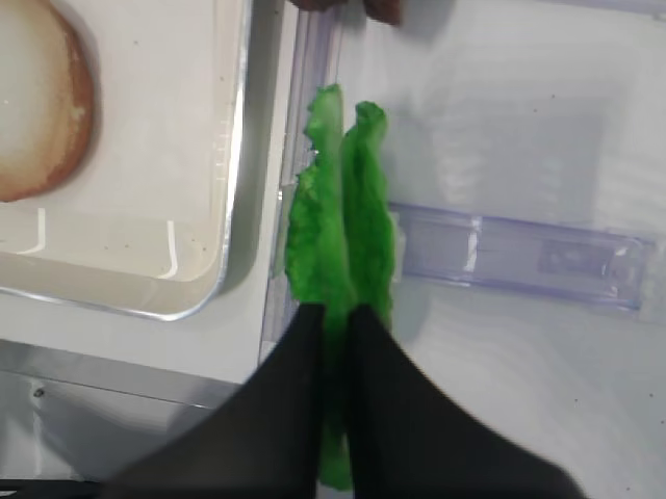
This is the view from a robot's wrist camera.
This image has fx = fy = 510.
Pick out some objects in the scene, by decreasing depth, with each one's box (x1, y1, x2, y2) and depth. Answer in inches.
beige tray: [0, 0, 251, 320]; 9.6 in
clear plastic holder: [263, 0, 666, 344]; 9.1 in
bread bun: [0, 0, 94, 202]; 8.7 in

